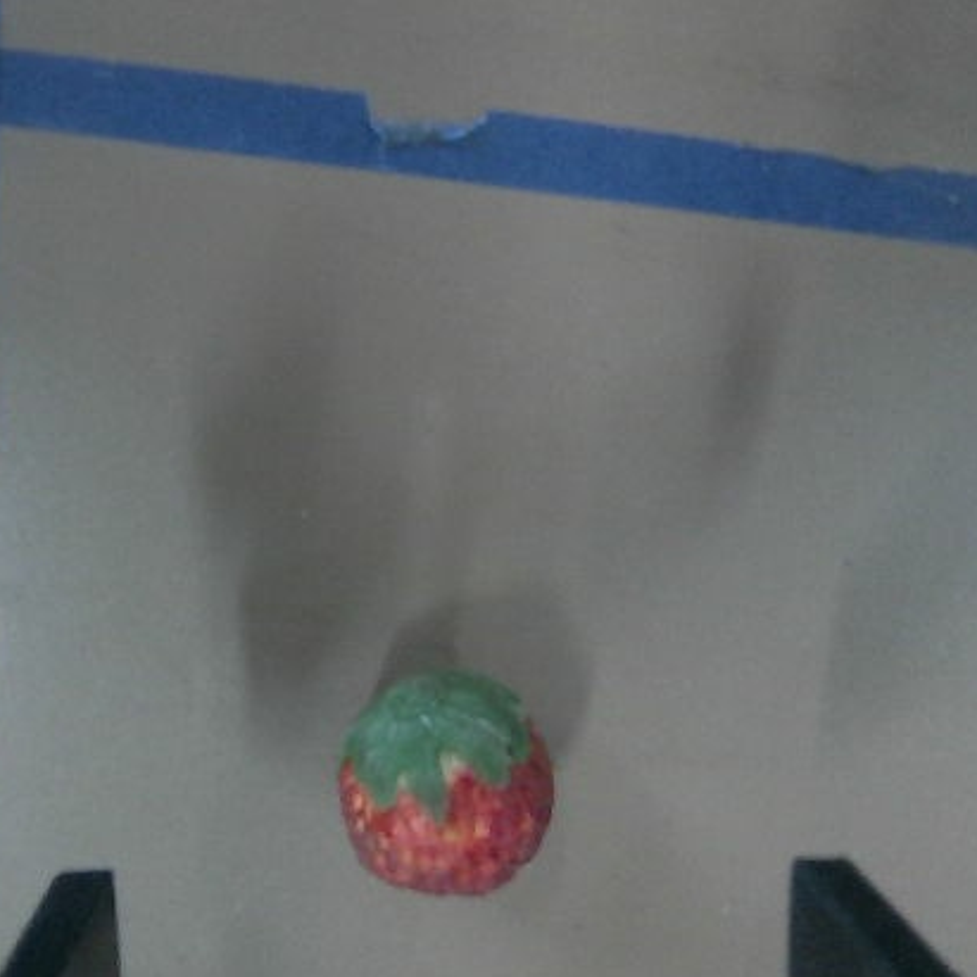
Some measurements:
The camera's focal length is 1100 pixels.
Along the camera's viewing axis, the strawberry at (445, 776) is 15.2 cm out.
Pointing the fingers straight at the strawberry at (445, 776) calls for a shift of 0.1 cm left and 2.0 cm up.
